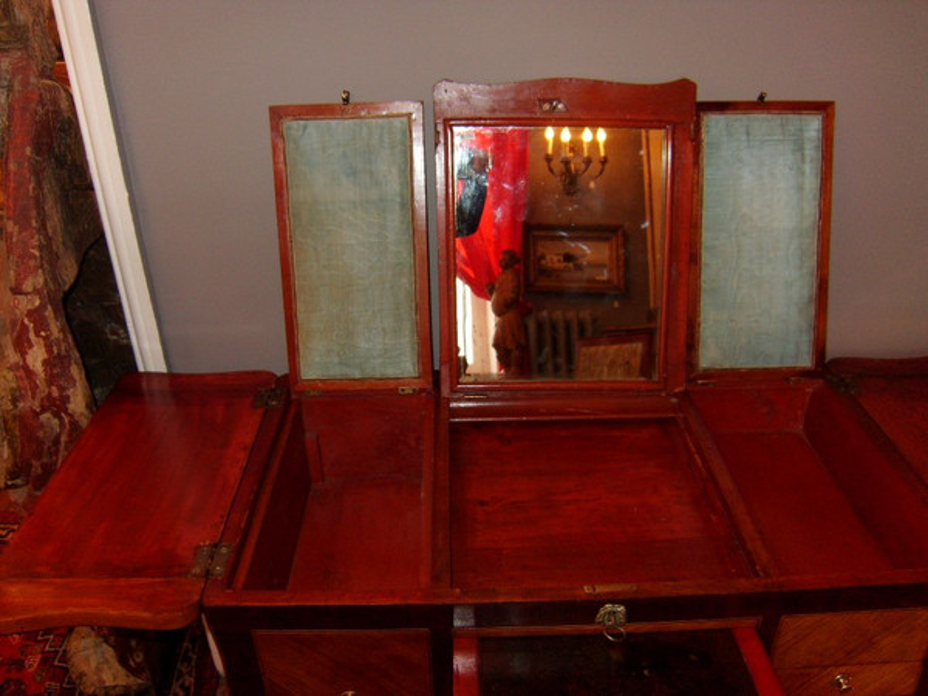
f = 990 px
Question: What's the camera's distance to the mirror frame at 557,113?
a: 2.11 m
b: 1.27 m
Answer: b

Question: What's the camera's distance to the open hinged lid at 351,245?
a: 0.88 m
b: 0.58 m
c: 1.99 m
d: 1.32 m
Answer: d

Question: What's the camera's distance to the central mirror panel at 563,237?
a: 1.31 m
b: 2.77 m
Answer: a

Question: What's the camera's distance to the triple folding mirror at 556,237?
a: 0.93 m
b: 1.31 m
c: 0.46 m
d: 0.65 m
Answer: b

